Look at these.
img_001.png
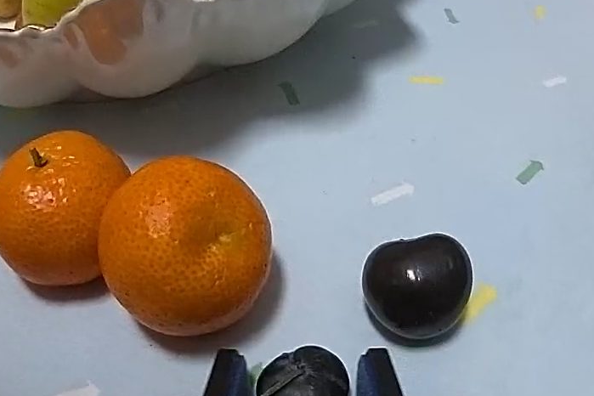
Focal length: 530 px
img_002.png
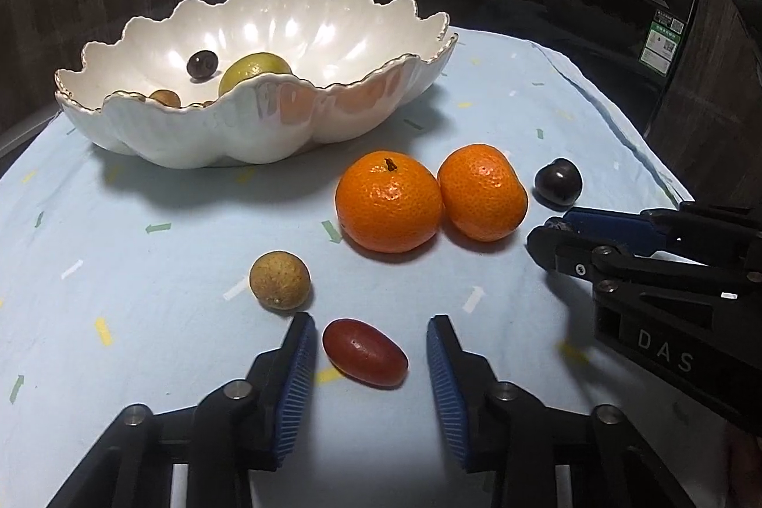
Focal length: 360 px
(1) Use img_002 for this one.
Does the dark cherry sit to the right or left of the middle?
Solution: left
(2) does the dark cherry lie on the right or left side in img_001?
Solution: right
